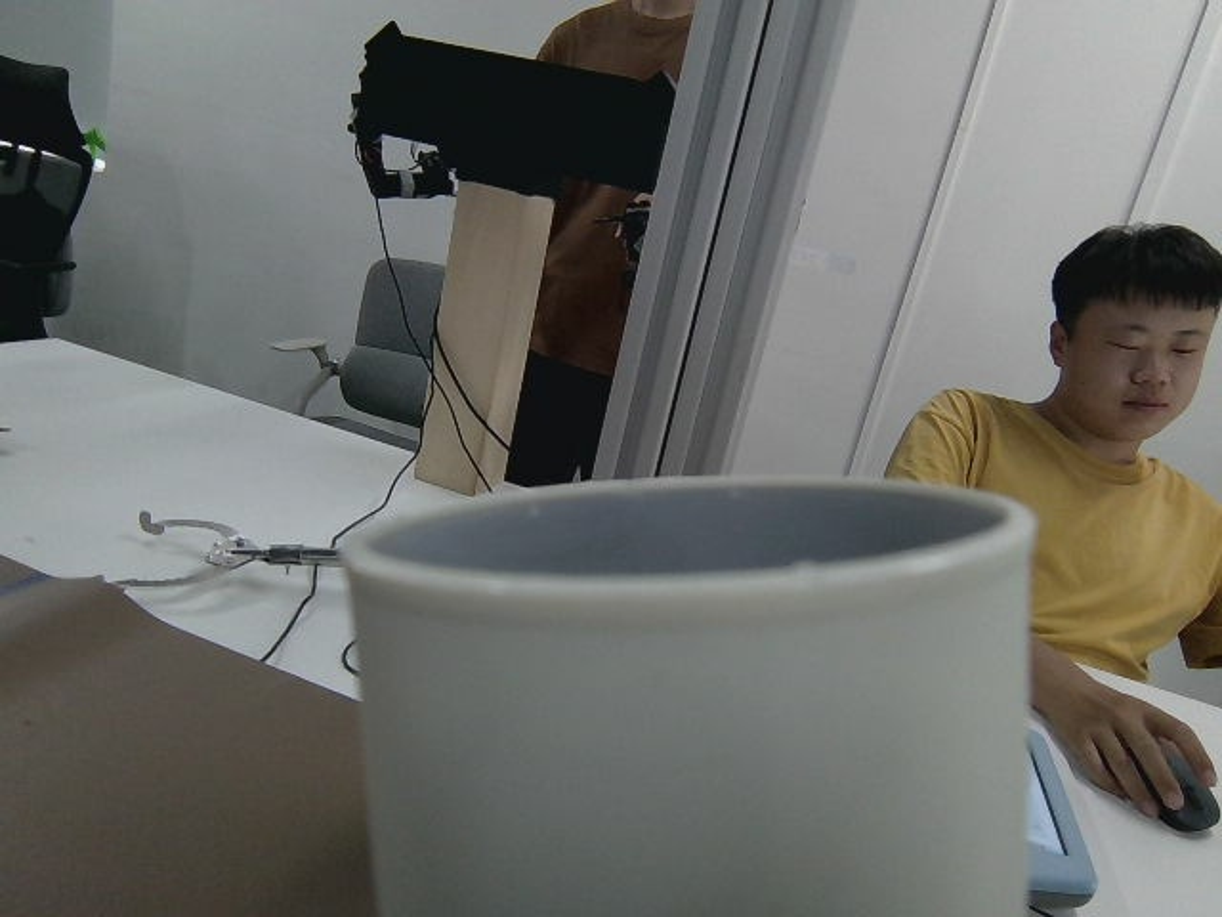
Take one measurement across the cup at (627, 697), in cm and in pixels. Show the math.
True span ~ 9.4 cm
Edge pixels: (363, 697), (1026, 697)
Apparent span = 1026 - 363 = 663 px
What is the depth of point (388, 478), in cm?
117.0
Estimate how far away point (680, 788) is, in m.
0.105
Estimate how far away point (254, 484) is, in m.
1.059
